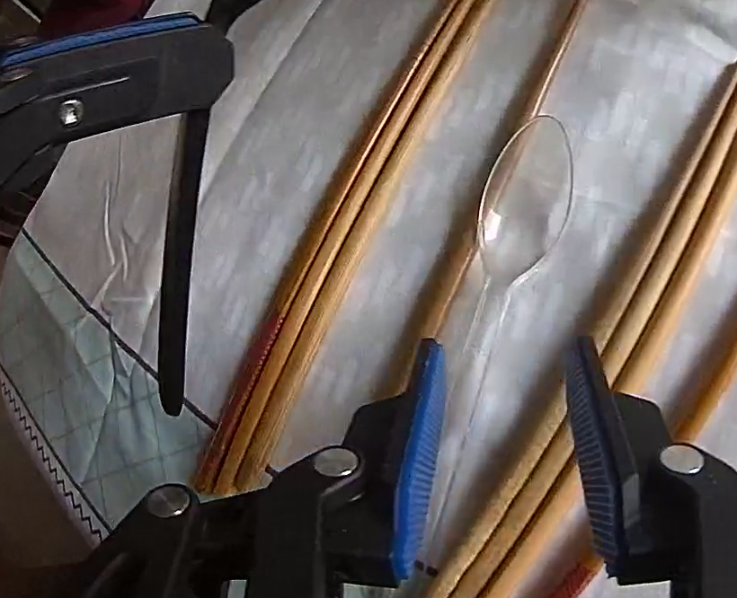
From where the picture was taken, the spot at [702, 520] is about 6.1 cm away.
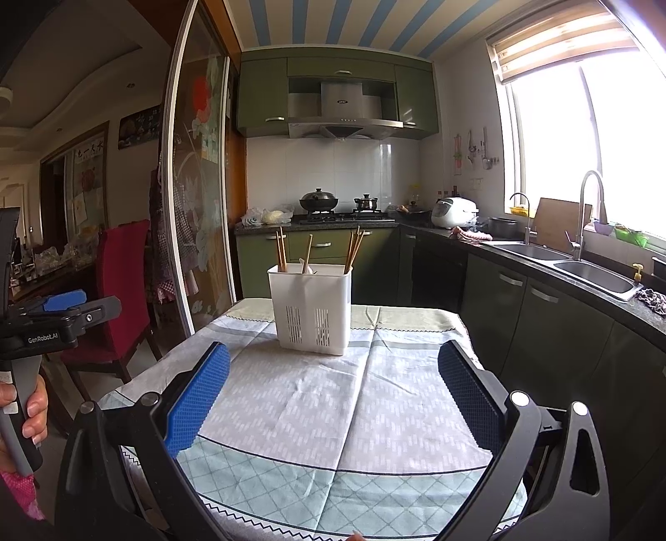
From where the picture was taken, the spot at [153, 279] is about 125.5 cm away.
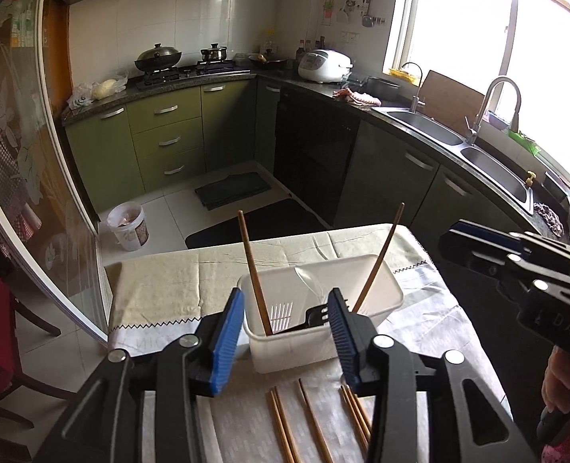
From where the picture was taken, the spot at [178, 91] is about 118.4 cm away.
